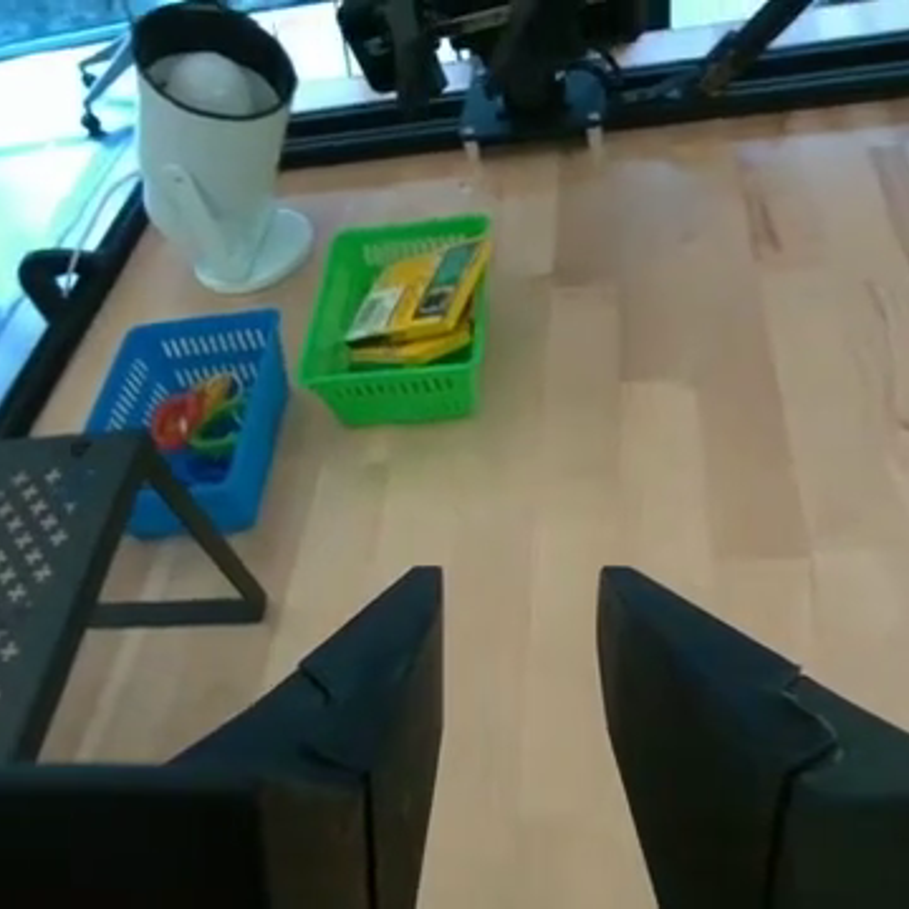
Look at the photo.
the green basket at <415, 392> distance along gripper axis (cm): 39.2
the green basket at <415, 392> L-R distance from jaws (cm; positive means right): -2.8
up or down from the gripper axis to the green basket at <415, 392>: down
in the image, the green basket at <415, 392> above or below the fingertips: above
